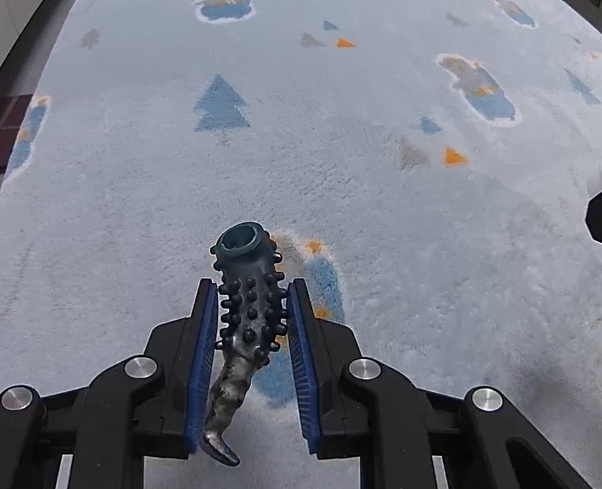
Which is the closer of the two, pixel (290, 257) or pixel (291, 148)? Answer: Going with pixel (290, 257).
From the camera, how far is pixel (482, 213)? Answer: About 0.220 metres.
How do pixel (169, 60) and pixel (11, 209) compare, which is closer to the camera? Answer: Pixel (11, 209) is closer.
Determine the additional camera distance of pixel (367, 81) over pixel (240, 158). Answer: It's 0.051 metres deeper.
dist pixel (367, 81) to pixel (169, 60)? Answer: About 0.148 metres, straight-line.
